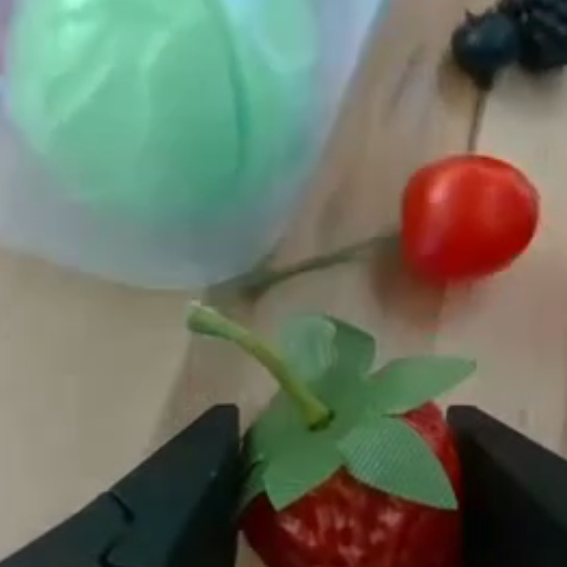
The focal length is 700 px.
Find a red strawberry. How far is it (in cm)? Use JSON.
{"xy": [348, 514], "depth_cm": 8.5}
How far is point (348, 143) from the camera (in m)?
0.15
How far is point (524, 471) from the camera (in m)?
0.08
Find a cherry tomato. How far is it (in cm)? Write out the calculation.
Position in the image: (468, 216)
Opposite edges: (402, 220), (537, 220)
Size in pixels = 537 - 402 = 135 px
Physical size ≈ 2.4 cm
Depth = focal length · physical size / size in pixels = 700 · 2.4 / 135 = 12.4 cm
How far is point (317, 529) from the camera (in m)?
0.09
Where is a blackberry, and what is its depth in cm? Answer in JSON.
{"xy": [544, 7], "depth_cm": 15.3}
